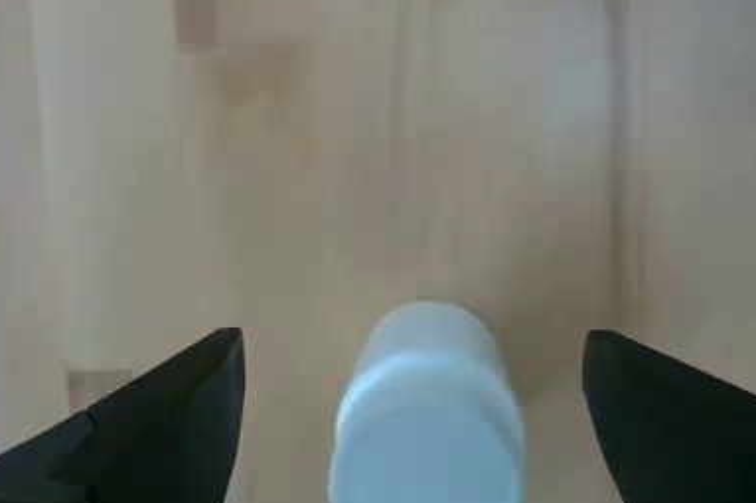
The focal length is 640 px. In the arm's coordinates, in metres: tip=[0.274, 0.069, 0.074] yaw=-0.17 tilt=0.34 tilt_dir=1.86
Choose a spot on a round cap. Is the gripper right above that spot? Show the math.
Round cap: pixel (425, 496)
Going straight down, the gripper lands at: (426, 330)
Gap right in the image ≈ 0.001 m
Gap up in the image ≈ -0.026 m
Image right, in the arm's axes = (cos(yaw), sin(yaw)) = (cos(-0.17), sin(-0.17)) = (0.986, -0.169)
Image up, in the arm's axes = (-sin(yaw), cos(yaw)) = (0.169, 0.986)
Move = gap right × image right + gap up × image up = 0.001 × (0.986, -0.169) + (-0.026) × (0.169, 0.986) = (-0.003, -0.026) m
Goal = tip + move = (0.274, 0.069) + (-0.003, -0.026) = (0.271, 0.043) m
Length of the move = √((-0.003)² + (-0.026)²) = 0.026 m
Lined up (within 0.02 m)? 0.026 ≥ 0.02, so no
